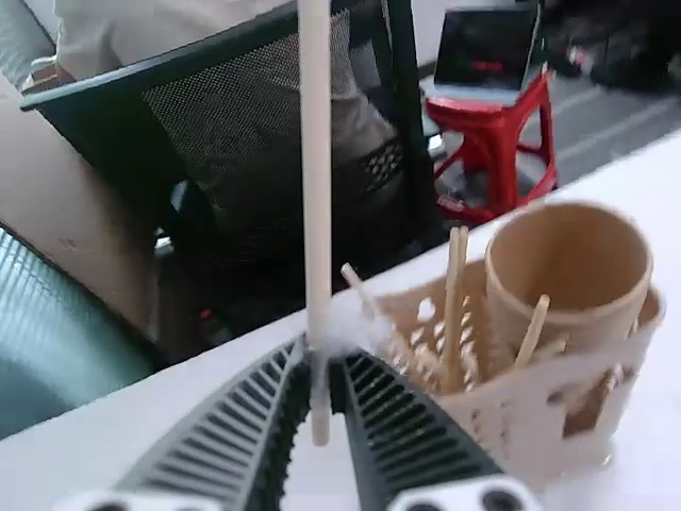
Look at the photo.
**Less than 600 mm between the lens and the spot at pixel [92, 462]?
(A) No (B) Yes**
B

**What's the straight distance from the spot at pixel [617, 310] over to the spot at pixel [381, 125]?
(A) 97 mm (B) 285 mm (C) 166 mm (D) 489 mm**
D

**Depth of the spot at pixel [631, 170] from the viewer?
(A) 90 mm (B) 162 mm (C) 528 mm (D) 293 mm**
C

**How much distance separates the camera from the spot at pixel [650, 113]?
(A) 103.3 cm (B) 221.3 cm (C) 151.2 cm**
C

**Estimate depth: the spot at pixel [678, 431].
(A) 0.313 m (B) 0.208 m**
A

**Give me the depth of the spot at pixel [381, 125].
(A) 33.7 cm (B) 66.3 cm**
B

